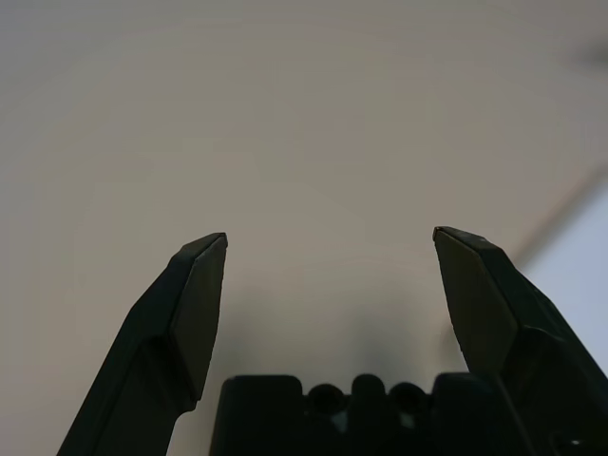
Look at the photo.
distance from camera to the surface at x=538, y=282? Give it in centimeters. Reply in plain English.

Estimated at 19 cm.

Estimate how far from the lens the surface at x=255, y=366 is. Give it in centimeters. Reply in plain English.

Its depth is about 17 cm.

Give me the depth of the surface at x=537, y=416. Give it in centimeters. Reply in plain English.

8 cm, roughly.

In terms of distance from the camera, does the surface at x=166, y=170 exceed the surface at x=115, y=114?

no

How far is the surface at x=538, y=282 from the surface at x=537, y=416? Give it in centimeters. Reply in plain English.

My estimate is 14 cm.

is the surface at x=101, y=423 more distant from the lens than the surface at x=479, y=360

no

I want to know how far the surface at x=479, y=360 is from the surface at x=255, y=366. Give it in centimeters. Reply in plain English.

I'd say 11 cm.

The surface at x=115, y=114 and the surface at x=101, y=423: distance? Give it in centimeters. Reply in plain English.

28 cm or so.

